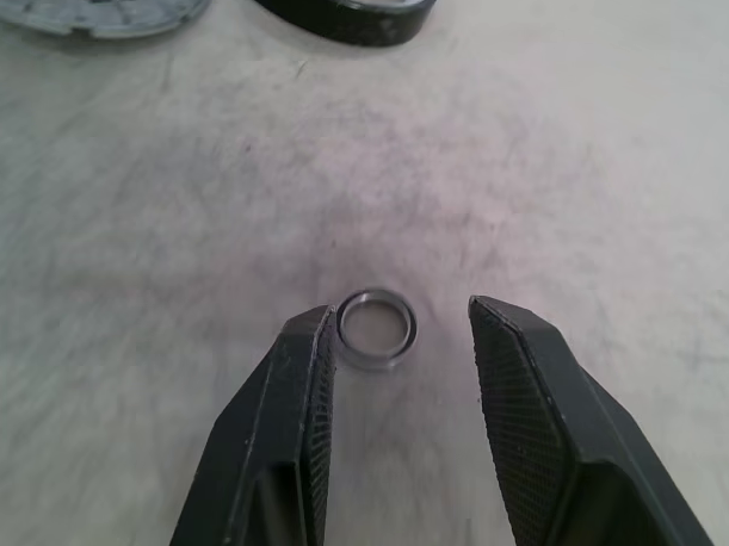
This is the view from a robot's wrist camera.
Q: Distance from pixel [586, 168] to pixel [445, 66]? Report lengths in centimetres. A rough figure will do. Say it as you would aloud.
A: Seven centimetres.
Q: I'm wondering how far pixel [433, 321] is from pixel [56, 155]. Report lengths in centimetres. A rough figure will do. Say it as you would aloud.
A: Twelve centimetres.
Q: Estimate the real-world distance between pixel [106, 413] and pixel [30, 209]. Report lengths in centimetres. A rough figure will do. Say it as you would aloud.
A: Six centimetres.
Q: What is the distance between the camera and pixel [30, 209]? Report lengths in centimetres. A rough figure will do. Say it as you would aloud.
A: Twelve centimetres.
